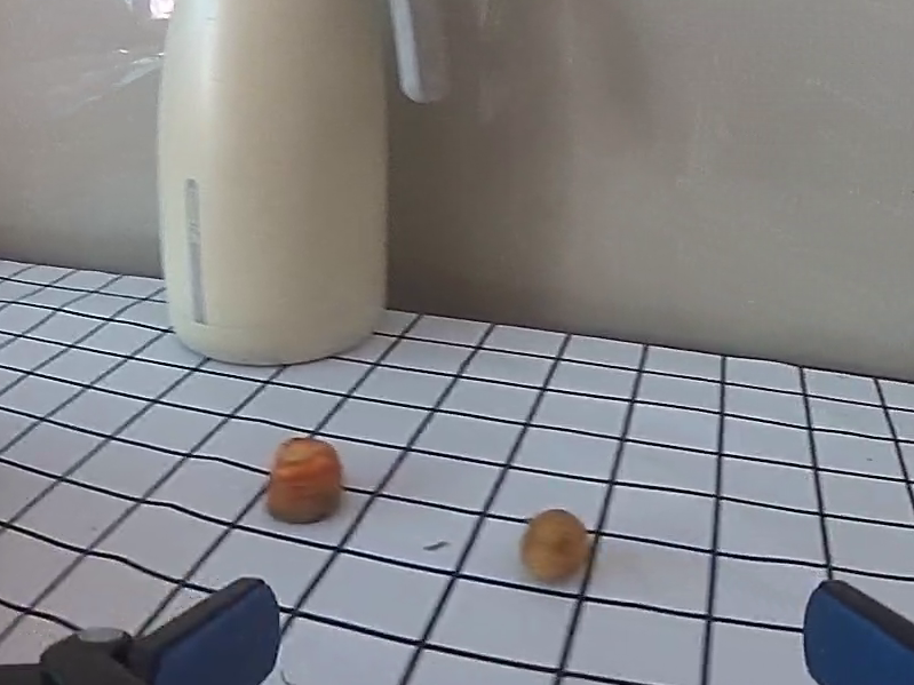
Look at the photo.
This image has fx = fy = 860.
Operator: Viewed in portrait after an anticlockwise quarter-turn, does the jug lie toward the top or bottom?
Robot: Bottom
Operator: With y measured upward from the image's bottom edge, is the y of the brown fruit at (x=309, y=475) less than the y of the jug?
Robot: Yes
